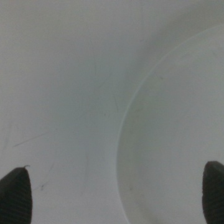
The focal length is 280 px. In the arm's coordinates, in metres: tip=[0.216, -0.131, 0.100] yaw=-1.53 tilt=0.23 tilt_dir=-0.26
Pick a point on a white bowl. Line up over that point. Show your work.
White bowl: pixel (221, 124)
Going straight down, the gripper lands at: (109, 136)
Gap right in the image: about 0.077 m
Gap up in the image: about 0.005 m
Image right, in the arm's axes = (cos(yaw), sin(yaw)) = (cos(-1.53), sin(-1.53)) = (0.041, -0.999)
Image up, in the arm's axes = (-sin(yaw), cos(yaw)) = (0.999, 0.041)
Move = gap right * image right + gap up * image up = 0.077 * (0.041, -0.999) + 0.005 * (0.999, 0.041) = (0.008, -0.077) m
New position = tip + move = (0.216, -0.131) + (0.008, -0.077) = (0.224, -0.208) m
Length of the move = sqrt(0.008^2 + (-0.077)^2) = 0.077 m
Lined up before the move (within 0.02 m)? 0.077 >= 0.02, so no
